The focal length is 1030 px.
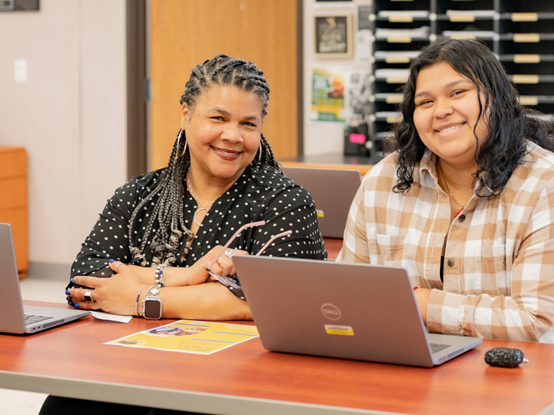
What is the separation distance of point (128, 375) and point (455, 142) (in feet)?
2.68

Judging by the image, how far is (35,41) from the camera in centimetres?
597

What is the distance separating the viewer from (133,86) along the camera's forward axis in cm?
577

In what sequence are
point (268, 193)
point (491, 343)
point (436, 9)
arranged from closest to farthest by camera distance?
1. point (491, 343)
2. point (268, 193)
3. point (436, 9)

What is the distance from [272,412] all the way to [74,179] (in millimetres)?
4762

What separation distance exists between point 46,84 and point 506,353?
4825 millimetres

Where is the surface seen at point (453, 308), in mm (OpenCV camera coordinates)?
(317, 182, 1836)

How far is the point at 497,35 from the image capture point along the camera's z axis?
4.62 m

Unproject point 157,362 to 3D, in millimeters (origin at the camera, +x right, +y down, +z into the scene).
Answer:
(-185, 241, 1615)

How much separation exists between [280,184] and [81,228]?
3895mm

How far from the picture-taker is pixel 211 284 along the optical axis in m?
2.05

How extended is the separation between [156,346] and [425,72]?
778mm

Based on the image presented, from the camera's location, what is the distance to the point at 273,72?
6187 mm

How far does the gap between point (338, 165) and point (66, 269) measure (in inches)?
85.6

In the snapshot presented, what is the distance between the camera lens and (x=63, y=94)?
5.93 meters

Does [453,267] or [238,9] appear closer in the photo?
[453,267]

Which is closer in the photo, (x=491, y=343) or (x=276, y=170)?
(x=491, y=343)

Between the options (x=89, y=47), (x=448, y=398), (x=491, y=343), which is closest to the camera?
(x=448, y=398)

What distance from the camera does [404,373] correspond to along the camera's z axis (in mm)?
1510

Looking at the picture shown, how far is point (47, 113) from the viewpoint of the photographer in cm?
599

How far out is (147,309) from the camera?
6.60 ft

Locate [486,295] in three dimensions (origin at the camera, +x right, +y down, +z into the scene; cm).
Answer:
(38, 16, 187)

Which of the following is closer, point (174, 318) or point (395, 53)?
point (174, 318)
